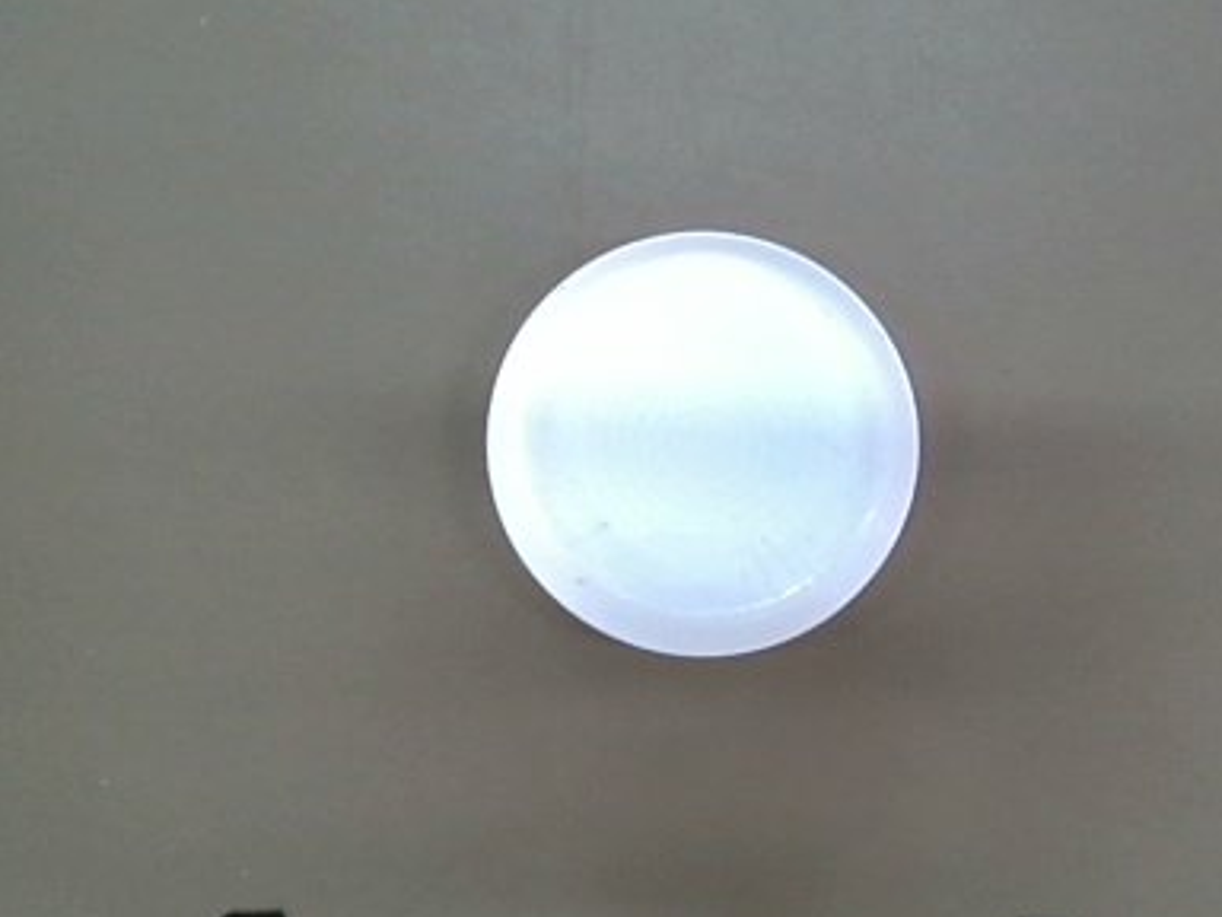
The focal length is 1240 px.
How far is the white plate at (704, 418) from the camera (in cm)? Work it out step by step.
Physical size ~ 18.5 cm
Opposite edges: (488, 444), (918, 444)
Size in the image = 918 - 488 = 430 px
Depth = focal length * physical size / size in the image = 1240 * 18.5 / 430 = 53.3 cm
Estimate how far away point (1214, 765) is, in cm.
58.3
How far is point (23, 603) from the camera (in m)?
0.561
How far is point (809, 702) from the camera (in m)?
0.575
